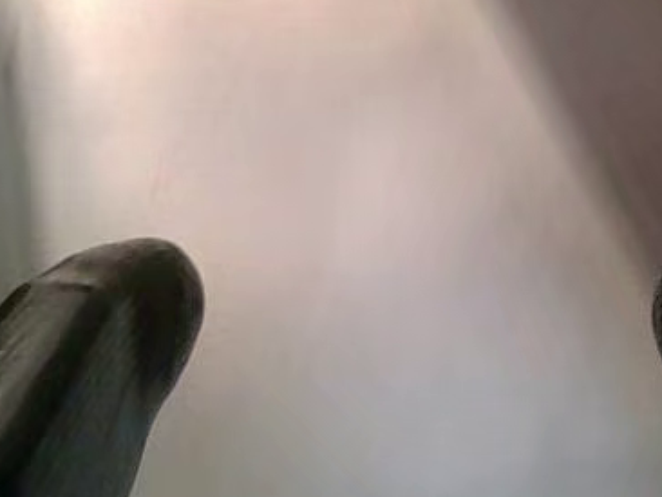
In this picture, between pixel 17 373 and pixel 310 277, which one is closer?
pixel 17 373

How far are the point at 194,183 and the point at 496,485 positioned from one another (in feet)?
1.65

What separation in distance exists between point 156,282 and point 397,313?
0.78 m

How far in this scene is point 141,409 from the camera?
0.291 ft

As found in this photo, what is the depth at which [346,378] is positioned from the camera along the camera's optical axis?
33.01 inches

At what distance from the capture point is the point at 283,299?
2.835 ft

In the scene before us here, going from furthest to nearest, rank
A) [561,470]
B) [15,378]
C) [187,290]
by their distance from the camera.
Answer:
[561,470], [187,290], [15,378]

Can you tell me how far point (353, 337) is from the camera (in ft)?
2.80

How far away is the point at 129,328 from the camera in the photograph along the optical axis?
8.3 centimetres

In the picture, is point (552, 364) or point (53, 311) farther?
point (552, 364)

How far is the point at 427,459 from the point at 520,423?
0.11 m

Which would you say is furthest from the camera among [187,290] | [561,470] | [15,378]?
[561,470]

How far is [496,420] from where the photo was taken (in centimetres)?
82.5

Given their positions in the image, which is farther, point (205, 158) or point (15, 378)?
point (205, 158)

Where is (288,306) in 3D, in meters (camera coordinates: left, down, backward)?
(0.048, 0.067, -0.862)

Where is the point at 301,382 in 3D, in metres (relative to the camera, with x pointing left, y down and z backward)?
(0.033, 0.151, -0.837)

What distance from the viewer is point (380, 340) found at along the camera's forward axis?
33.53 inches

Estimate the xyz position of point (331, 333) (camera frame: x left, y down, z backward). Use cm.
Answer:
(-0.2, 9.8, -85.3)

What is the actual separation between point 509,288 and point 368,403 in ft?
0.72

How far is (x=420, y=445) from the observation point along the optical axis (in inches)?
32.34

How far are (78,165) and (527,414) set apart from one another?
61.2 centimetres

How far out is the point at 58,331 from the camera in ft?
0.23

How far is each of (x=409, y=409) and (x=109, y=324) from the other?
78.0 cm
